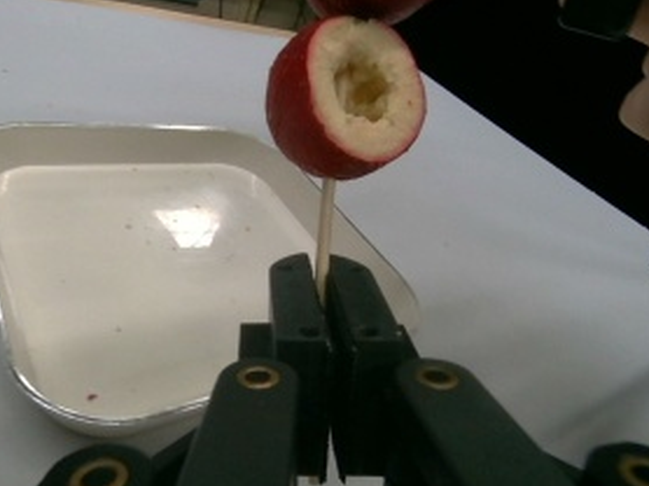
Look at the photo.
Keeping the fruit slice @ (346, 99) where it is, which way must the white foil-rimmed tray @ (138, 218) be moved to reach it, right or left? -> right
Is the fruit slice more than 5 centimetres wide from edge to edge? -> no
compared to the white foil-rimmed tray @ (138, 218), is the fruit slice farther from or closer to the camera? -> closer
